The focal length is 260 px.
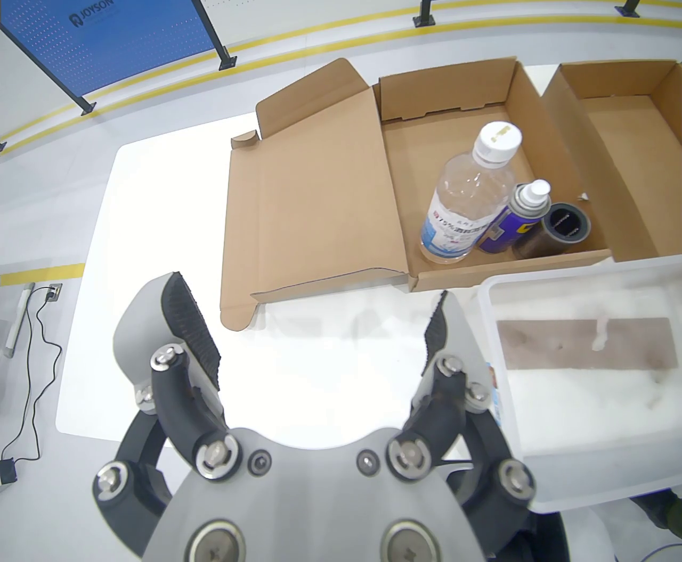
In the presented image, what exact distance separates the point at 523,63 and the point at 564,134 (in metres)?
1.683

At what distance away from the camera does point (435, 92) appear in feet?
1.250

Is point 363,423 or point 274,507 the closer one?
point 274,507

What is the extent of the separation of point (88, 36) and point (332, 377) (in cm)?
282.5

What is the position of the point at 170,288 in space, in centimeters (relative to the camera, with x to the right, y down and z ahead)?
(-6.1, 0.2, 10.1)

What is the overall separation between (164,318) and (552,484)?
0.408 meters

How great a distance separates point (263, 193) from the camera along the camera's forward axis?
1.365 ft

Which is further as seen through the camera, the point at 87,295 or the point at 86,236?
the point at 86,236

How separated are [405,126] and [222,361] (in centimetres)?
47.4

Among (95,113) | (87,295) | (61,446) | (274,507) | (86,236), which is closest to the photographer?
(274,507)

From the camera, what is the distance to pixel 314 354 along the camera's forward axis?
1.134 feet

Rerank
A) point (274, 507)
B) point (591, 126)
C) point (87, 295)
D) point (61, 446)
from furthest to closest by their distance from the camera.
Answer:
point (61, 446) > point (87, 295) > point (591, 126) > point (274, 507)

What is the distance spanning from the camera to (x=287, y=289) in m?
0.296

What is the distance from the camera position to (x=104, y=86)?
1.958 metres

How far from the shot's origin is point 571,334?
0.291 meters

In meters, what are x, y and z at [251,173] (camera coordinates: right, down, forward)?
(-0.124, -0.192, 0.439)

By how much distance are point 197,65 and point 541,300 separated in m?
2.759

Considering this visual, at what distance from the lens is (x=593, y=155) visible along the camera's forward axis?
30.5 cm

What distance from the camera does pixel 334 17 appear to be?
167.0 cm

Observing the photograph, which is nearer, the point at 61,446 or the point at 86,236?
the point at 61,446

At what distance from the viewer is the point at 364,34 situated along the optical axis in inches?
66.39

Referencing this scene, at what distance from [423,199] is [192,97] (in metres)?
2.229

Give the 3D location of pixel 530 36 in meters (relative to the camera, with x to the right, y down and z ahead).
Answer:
(1.304, -1.553, 1.414)
